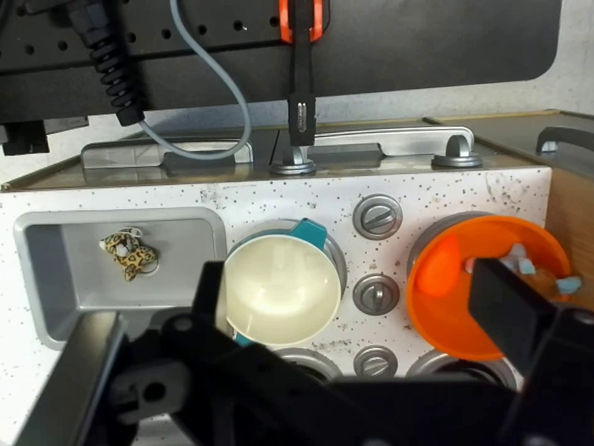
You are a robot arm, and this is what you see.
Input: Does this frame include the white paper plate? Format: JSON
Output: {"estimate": false}
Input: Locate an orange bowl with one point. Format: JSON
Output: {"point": [435, 323]}
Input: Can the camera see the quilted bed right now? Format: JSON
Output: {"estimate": false}
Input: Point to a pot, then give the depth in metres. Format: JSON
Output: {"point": [281, 289], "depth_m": 0.502}
